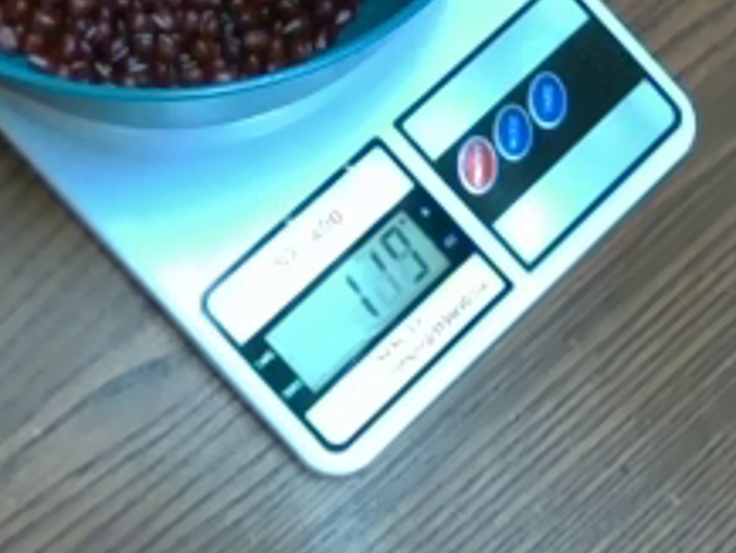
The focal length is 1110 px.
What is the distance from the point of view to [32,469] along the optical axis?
0.292 metres

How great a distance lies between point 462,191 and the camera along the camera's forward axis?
30.5 cm

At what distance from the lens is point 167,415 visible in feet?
0.982

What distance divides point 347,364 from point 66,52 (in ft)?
0.351

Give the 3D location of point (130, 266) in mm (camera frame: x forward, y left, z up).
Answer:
(287, 63, 3)

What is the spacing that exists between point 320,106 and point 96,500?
122mm

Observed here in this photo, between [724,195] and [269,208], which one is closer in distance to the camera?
[269,208]

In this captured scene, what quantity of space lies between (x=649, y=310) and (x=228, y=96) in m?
0.157

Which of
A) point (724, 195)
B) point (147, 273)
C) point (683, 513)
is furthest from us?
point (724, 195)

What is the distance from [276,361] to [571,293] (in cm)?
9.0

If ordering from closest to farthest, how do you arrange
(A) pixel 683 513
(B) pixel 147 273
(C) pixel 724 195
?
(B) pixel 147 273, (A) pixel 683 513, (C) pixel 724 195

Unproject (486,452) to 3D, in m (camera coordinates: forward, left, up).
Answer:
(0.308, -0.032, -0.049)

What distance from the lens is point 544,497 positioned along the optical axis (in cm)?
30.7

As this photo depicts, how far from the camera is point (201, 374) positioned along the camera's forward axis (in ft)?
0.993

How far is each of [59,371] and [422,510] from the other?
0.106 metres

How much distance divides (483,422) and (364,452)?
3.9 cm

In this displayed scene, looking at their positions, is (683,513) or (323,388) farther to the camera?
(683,513)

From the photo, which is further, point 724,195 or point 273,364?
point 724,195

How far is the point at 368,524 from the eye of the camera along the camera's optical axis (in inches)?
11.78

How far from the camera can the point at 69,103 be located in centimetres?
22.7

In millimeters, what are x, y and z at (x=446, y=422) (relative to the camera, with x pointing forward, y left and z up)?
(308, -21, -40)

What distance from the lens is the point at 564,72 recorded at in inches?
12.42

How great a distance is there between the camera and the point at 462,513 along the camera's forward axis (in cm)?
30.3
